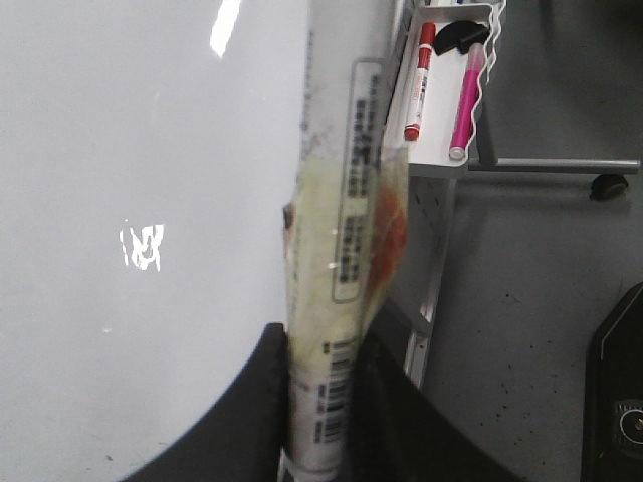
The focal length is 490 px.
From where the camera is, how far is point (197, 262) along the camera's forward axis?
26.7cm

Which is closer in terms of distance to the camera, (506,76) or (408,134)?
(408,134)

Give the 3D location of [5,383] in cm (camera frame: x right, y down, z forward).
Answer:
(-13.9, 7.1, 21.9)

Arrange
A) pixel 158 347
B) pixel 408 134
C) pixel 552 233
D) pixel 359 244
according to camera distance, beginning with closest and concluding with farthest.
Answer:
pixel 359 244, pixel 158 347, pixel 408 134, pixel 552 233

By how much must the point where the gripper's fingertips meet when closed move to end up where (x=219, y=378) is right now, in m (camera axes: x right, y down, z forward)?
(-0.053, 0.049, 0.143)

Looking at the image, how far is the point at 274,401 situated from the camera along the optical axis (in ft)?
0.266

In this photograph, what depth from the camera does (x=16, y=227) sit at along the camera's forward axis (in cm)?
23.4

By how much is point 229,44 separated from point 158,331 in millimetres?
174

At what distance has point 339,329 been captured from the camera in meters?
0.097

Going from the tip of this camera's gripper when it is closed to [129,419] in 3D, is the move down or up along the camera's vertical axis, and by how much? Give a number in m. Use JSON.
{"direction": "down", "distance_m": 0.061}

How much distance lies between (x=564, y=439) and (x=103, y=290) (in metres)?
0.892

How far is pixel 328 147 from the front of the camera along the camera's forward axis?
0.291ft

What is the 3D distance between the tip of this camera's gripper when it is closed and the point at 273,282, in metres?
0.170

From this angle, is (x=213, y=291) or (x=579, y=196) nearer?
(x=213, y=291)

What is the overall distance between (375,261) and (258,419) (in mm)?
48

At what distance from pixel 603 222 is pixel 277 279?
937mm

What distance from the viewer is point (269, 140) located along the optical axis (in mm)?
303

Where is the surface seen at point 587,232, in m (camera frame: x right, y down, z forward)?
(0.536, 0.023, 1.010)

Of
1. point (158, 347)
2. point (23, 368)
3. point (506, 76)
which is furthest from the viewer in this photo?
point (506, 76)

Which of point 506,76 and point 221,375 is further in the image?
point 506,76

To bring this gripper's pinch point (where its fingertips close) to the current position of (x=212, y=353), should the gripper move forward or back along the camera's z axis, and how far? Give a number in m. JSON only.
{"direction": "forward", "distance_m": 0.144}

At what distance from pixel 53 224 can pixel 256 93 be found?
0.136 meters

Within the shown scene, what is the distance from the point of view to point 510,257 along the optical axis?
1033 mm

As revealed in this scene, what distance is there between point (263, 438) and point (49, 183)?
21.9 cm

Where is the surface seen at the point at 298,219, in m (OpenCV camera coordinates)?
(-0.004, 0.000, 0.095)

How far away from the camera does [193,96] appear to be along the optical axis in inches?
11.27

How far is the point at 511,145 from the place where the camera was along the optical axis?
47.06 inches
